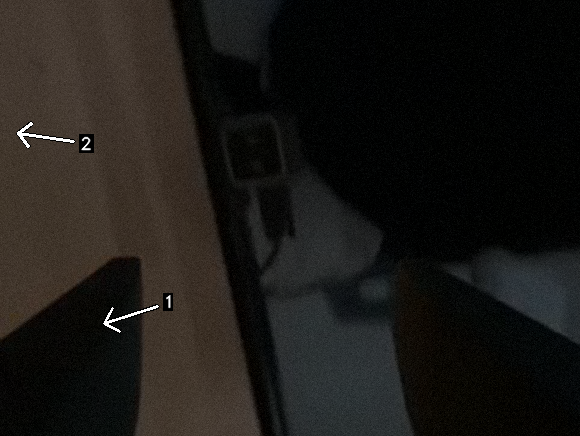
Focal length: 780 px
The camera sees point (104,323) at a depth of 0.081 metres.
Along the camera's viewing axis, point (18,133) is 0.392 metres out.
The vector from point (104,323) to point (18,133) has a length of 0.339 metres.
